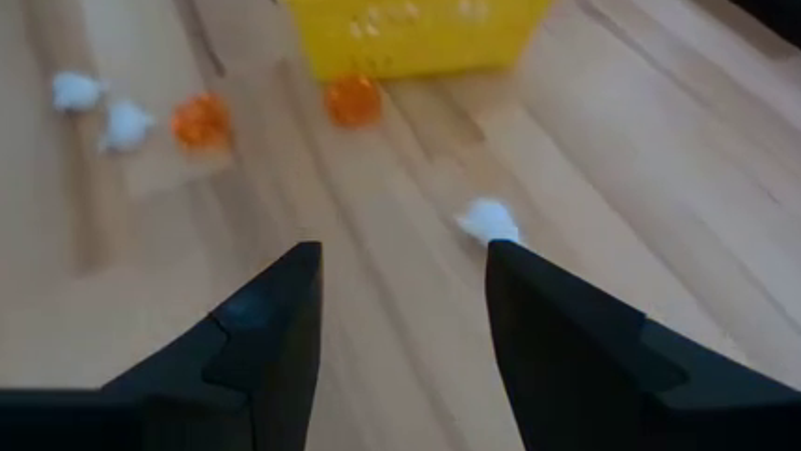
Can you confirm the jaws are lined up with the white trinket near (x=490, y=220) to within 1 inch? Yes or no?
No.
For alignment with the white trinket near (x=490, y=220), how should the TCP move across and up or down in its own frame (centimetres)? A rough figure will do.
4 centimetres to the right, 3 centimetres down.
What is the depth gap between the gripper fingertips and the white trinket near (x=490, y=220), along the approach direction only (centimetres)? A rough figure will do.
9 centimetres.
